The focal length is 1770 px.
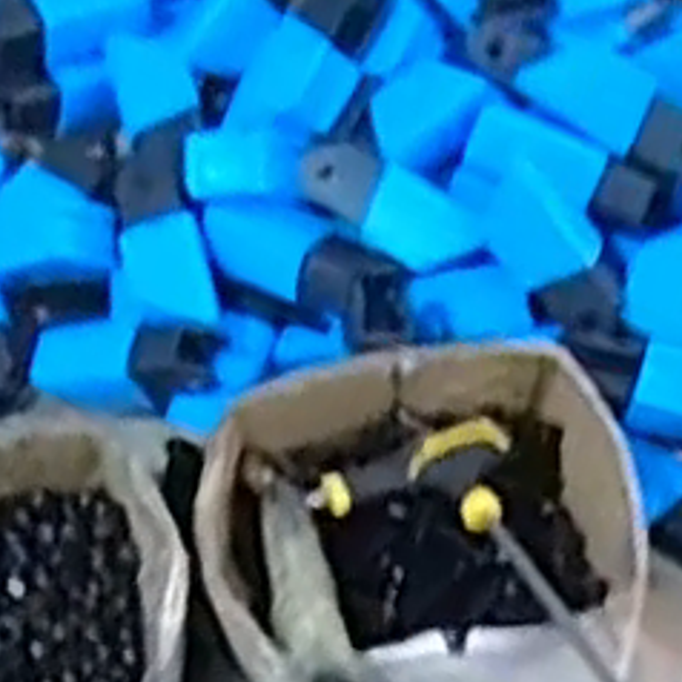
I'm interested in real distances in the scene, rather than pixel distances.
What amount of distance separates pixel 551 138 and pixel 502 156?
2.3 centimetres

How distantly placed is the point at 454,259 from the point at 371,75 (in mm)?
94

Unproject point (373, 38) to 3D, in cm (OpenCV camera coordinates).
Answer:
(1.4, -13.1, 77.7)

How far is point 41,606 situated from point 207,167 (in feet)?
0.64

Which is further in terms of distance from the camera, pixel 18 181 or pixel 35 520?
pixel 18 181

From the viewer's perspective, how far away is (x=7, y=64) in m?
0.80

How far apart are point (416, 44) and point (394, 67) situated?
19 mm

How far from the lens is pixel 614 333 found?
0.72m

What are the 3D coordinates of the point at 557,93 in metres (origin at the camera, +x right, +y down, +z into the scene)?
(0.091, -0.104, 0.751)

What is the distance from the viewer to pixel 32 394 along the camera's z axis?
0.75 metres

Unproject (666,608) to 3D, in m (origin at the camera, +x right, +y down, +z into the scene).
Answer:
(0.131, 0.108, 0.709)

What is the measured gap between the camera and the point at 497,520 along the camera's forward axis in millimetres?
668

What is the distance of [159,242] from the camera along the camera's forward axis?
2.437ft

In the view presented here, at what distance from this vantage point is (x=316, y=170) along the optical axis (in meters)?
0.75

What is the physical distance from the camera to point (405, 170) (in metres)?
0.75

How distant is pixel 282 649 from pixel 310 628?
1.3cm

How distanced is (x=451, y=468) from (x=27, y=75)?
0.28 m

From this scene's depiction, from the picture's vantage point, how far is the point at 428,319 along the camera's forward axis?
727 mm

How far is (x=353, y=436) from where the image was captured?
704 millimetres
